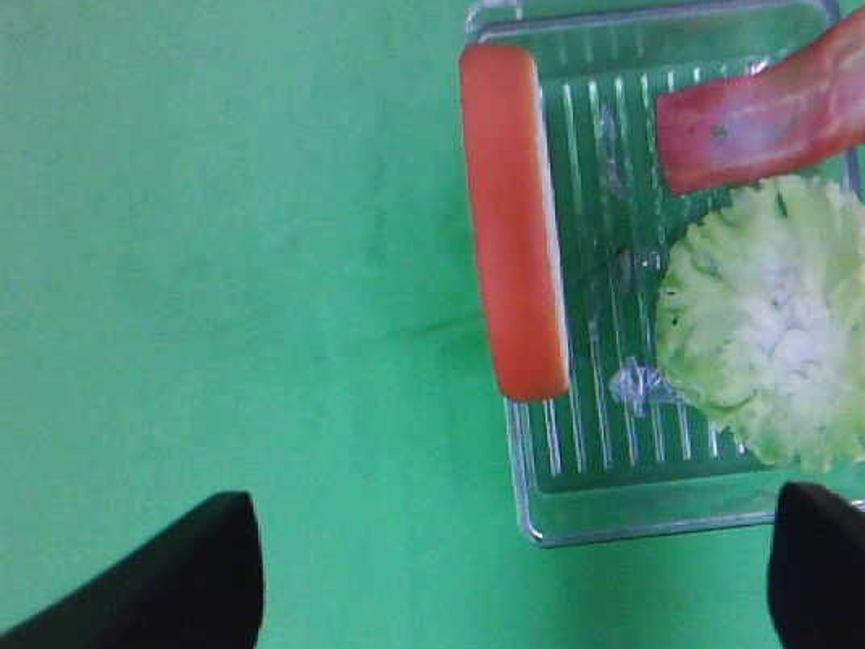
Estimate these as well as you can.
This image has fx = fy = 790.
Q1. Rotating the image by a half turn, which half holds the bacon strip, left or right?
A1. Left.

Q2. After applying np.flipud to the image, which would appear higher, the lettuce or the bacon strip?
A2. The lettuce.

Q3. For someone standing behind the camera and looking the same way, is the lettuce to their right or left?
A3. Right.

Q4. Relative to the gripper in the camera image, which side does the lettuce occupy, left or right?
A4. Right.

Q5. Counting everything to the gripper's right as seen by the camera, is the bacon strip one of the things counted?
A5. Yes.

